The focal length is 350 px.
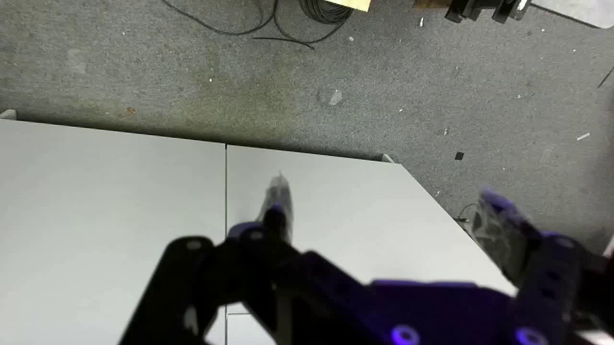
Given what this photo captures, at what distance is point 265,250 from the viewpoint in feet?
0.354

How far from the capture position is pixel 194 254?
0.342ft

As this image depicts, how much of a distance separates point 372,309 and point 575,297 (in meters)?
0.052

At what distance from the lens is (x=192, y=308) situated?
0.086 metres

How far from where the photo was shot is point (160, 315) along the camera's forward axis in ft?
0.267

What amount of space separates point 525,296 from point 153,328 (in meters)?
0.085

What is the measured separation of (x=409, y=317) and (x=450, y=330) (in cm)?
1.2

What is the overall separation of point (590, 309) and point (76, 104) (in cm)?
130.7

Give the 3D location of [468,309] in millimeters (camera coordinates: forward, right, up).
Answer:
(88, 40, -34)

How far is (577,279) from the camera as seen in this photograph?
91 mm

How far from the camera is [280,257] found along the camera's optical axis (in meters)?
0.102

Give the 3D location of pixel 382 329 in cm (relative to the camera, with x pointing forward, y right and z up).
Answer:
(7.0, 1.4, -3.1)

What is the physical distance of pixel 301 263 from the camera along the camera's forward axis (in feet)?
0.312

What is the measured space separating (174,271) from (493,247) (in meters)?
0.123

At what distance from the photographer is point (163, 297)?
0.284 ft

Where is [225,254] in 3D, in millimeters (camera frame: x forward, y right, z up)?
(114, -27, -26)

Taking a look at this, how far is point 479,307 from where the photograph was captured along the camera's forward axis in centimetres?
9.0

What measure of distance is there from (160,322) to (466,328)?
2.75 inches
